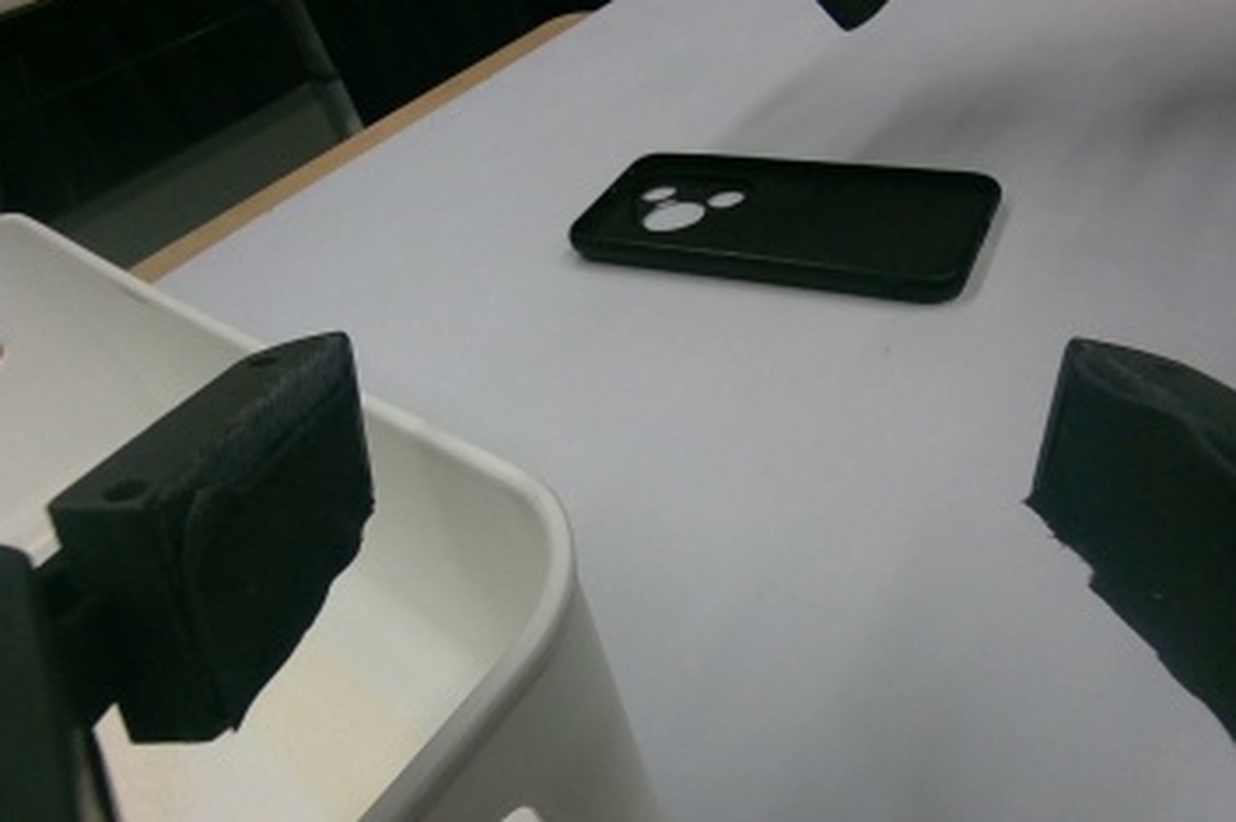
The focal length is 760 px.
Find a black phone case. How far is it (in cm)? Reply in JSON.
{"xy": [793, 225], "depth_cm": 31.9}
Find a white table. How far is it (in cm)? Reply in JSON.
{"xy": [884, 561], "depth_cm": 19.6}
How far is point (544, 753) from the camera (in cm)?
9.4
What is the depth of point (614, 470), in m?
0.239
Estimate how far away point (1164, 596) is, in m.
0.076
